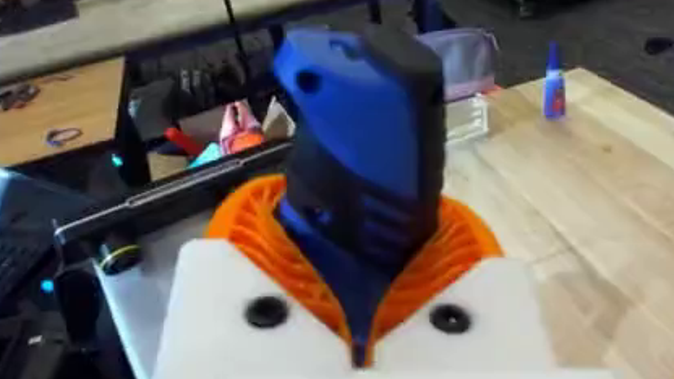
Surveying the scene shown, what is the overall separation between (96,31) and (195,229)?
1829 millimetres

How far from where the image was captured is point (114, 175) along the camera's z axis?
127.0 cm

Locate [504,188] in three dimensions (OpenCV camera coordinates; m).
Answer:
(0.211, -0.001, 0.744)

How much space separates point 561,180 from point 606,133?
0.425ft

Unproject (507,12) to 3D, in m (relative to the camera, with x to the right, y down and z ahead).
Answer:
(1.098, -1.142, 3.730)

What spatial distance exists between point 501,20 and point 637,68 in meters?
1.06

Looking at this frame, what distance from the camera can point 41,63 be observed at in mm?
1716

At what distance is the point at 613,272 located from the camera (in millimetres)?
599

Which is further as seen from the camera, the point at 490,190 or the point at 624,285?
the point at 490,190

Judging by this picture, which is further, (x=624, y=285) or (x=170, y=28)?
(x=170, y=28)

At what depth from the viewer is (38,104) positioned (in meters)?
1.49

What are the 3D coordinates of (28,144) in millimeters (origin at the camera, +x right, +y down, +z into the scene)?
(-670, -98, 1292)

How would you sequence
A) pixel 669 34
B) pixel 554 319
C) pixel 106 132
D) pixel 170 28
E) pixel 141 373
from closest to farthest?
pixel 141 373, pixel 554 319, pixel 106 132, pixel 170 28, pixel 669 34

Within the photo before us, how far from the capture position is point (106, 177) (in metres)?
1.27

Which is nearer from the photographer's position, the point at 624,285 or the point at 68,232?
the point at 68,232

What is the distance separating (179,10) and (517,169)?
1532 millimetres

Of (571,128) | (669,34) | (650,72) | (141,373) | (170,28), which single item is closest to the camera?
(141,373)

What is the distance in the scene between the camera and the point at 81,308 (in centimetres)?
34.6

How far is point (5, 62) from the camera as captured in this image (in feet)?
5.86

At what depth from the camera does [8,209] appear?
849 mm

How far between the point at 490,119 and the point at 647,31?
2.77 m

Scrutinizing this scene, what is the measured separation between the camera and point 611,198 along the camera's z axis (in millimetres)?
690

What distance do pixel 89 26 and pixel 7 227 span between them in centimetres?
138.6
